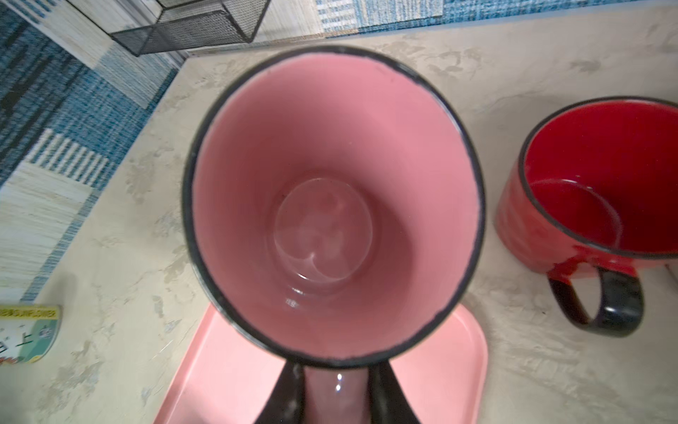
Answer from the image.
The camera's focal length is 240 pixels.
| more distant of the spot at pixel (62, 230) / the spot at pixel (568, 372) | The spot at pixel (62, 230) |
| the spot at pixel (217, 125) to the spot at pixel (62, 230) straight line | 71.4 cm |
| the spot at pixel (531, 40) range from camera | 26.4 cm |
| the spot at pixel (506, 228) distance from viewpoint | 18.0 cm |
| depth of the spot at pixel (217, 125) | 6.3 cm |
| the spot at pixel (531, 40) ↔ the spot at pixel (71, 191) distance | 83.3 cm |
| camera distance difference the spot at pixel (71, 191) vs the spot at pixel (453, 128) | 44.5 cm |
